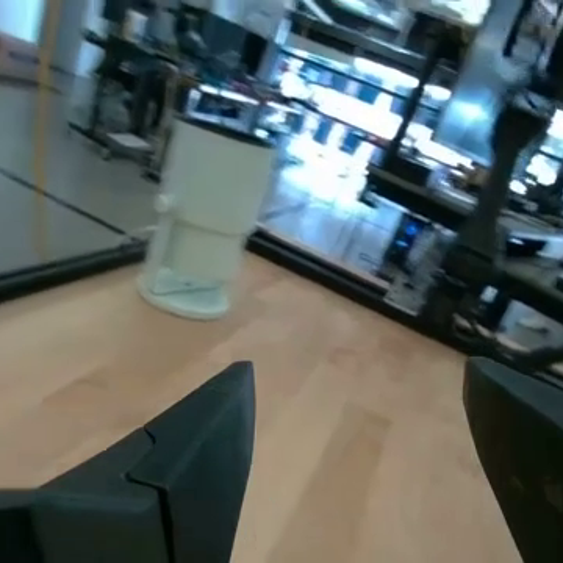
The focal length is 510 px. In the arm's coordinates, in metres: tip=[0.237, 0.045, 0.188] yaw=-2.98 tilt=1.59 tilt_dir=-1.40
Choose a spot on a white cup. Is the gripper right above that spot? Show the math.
White cup: pixel (205, 221)
Spot straight below the gripper: below the picture
Error right in the picture ≈ -0.092 m
Error up in the picture ≈ 0.398 m
Picture right, in the arm's axes = (cos(yaw), sin(yaw)) = (cos(-2.98), sin(-2.98)) = (-0.987, -0.161)
Picture up, in the arm's axes = (-sin(yaw), cos(yaw)) = (0.161, -0.987)
Move = error right * picture right + error up * picture up = -0.092 * (-0.987, -0.161) + 0.398 * (0.161, -0.987) = (0.155, -0.378) m
Target = tip + move = (0.237, 0.045) + (0.155, -0.378) = (0.392, -0.333) m
Distance to move = sqrt(0.155^2 + (-0.378)^2) = 0.409 m
Lined up (within 0.02 m)? 0.409 >= 0.02, so no
